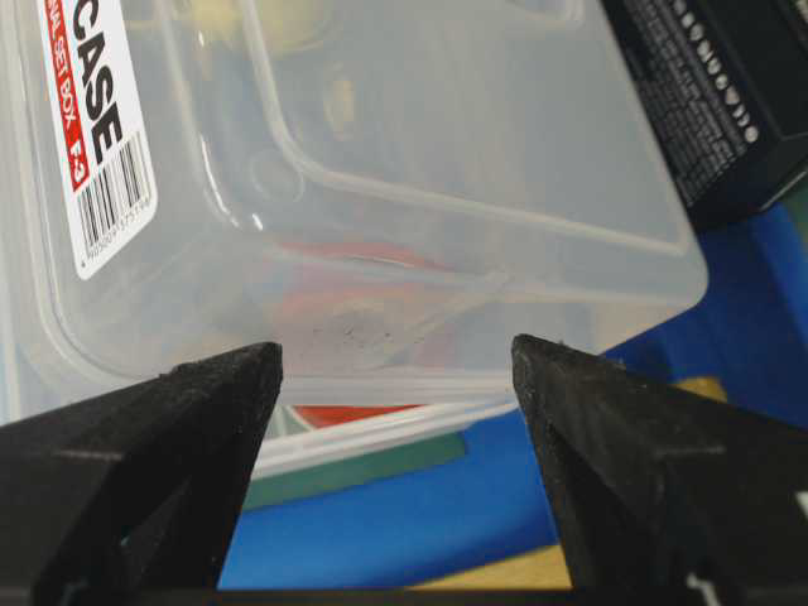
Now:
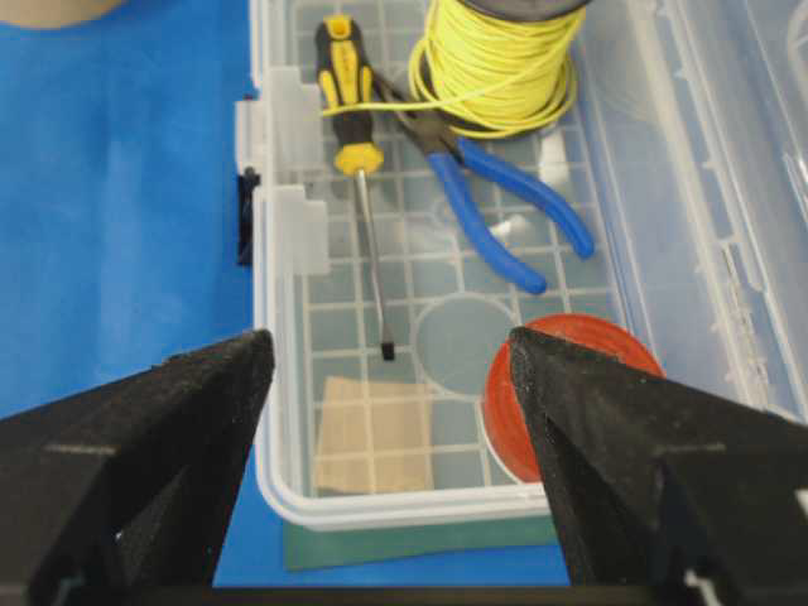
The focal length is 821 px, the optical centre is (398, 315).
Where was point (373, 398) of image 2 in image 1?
hidden
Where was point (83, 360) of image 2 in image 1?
out of view
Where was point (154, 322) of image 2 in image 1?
out of view
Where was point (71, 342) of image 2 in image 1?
out of view
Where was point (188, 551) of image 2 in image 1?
on the gripper
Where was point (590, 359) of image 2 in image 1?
on the gripper
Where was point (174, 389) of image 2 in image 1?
on the gripper
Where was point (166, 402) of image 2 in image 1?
on the gripper
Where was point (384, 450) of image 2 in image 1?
hidden
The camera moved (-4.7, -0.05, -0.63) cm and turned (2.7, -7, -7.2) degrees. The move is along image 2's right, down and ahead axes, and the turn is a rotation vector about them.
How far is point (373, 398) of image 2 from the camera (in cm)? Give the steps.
Same point in image 1: hidden, so can't triangulate
Depth ≈ 35.8 cm
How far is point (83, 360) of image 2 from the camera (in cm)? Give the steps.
Same point in image 1: out of view, so can't triangulate
Depth ≈ 36.3 cm
